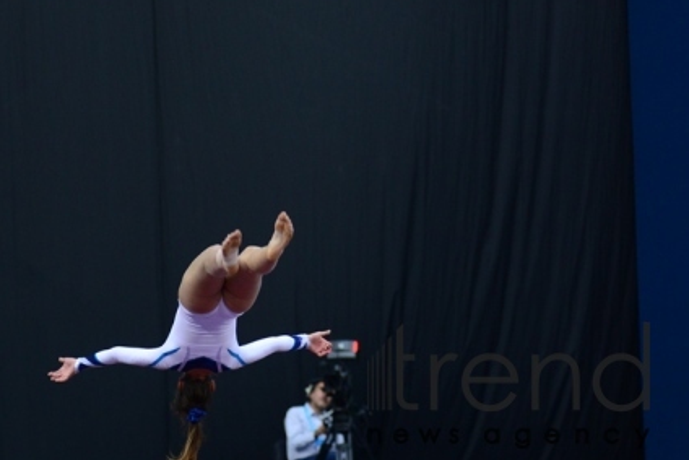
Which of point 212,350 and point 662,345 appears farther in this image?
point 662,345

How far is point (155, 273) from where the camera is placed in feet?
60.3

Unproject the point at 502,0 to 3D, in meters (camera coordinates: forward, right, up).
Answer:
(20.06, 1.00, 1.45)

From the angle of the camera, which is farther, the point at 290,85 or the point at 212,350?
the point at 290,85

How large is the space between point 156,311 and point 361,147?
186 cm

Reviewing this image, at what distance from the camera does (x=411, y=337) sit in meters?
19.3

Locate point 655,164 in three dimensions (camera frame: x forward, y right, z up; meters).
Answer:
(19.52, 1.91, 0.40)

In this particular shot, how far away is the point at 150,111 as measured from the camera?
729 inches

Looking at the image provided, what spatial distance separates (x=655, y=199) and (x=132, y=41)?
344 centimetres

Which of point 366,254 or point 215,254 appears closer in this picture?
point 215,254

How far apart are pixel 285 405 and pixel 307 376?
0.22 meters

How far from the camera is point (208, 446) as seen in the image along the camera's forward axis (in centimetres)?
1847

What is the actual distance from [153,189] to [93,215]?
1.51ft

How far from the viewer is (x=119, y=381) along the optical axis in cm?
1809

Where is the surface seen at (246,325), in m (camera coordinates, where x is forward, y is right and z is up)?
(18.70, -0.58, -0.57)

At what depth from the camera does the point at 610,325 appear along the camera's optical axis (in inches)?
790

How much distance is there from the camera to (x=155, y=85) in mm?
18525

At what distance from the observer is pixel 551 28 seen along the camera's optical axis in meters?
20.1

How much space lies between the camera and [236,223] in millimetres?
18835

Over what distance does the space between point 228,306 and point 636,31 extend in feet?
22.7

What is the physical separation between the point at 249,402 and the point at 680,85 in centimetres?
317
